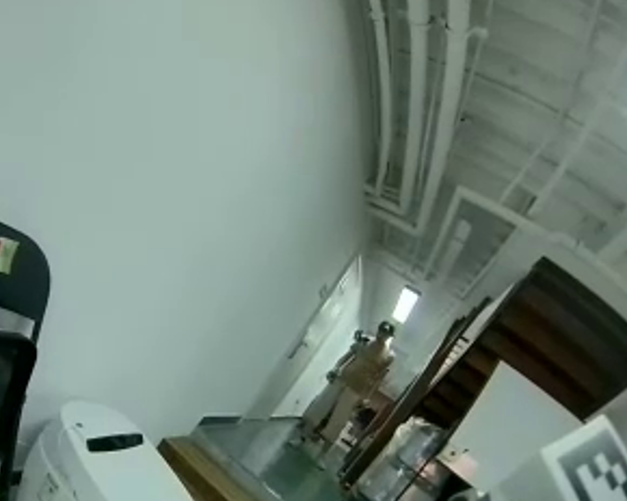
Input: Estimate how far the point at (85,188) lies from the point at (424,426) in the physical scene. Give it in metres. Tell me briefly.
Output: Between the point at (424,426) and the point at (85,188), the distance is 3.067 m.
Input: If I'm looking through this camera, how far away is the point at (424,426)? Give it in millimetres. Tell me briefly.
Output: The z-distance from the camera to the point at (424,426) is 2740 mm.
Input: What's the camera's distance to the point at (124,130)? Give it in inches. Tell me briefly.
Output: The camera is separated from the point at (124,130) by 33.3 in.
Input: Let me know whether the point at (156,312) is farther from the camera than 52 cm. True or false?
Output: True
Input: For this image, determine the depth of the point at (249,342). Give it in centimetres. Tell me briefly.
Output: From where the picture was taken, the point at (249,342) is about 218.8 cm away.
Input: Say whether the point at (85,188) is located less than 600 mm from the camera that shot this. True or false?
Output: False
